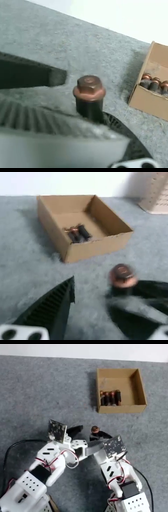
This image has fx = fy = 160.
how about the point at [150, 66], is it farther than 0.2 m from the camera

yes

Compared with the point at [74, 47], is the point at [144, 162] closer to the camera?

yes

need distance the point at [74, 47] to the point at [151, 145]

0.257 m

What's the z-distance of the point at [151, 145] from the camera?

0.203 m

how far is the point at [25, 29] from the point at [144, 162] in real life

0.412 m

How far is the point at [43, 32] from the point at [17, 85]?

0.334 m

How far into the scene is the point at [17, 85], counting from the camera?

0.103 m

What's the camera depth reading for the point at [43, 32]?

0.405 m

